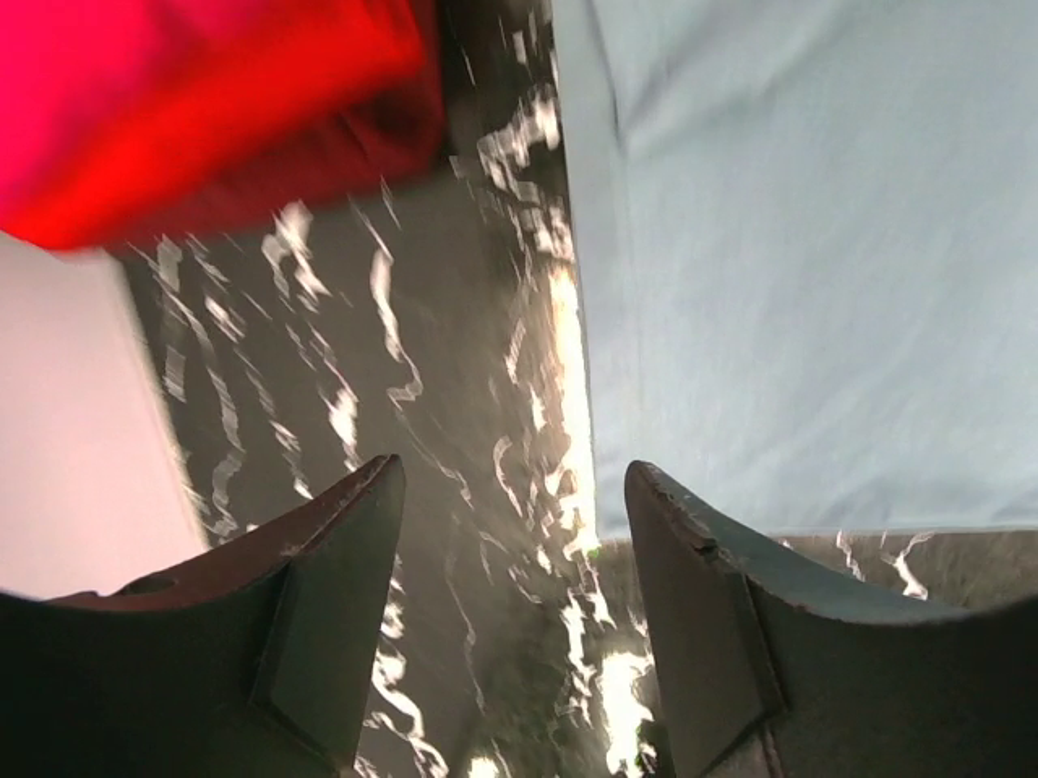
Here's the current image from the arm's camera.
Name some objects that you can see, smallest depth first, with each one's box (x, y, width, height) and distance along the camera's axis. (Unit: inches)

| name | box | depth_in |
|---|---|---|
| red cloth | [2, 0, 441, 250] | 8.7 |
| light blue cloth | [555, 0, 483, 536] | 9.8 |

